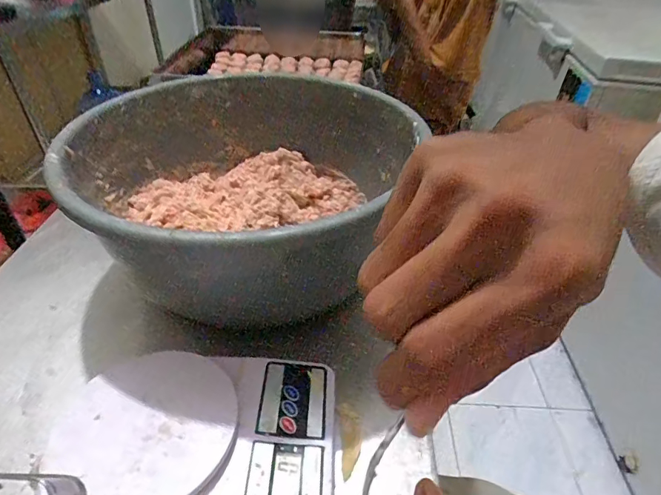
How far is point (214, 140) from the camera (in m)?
0.399
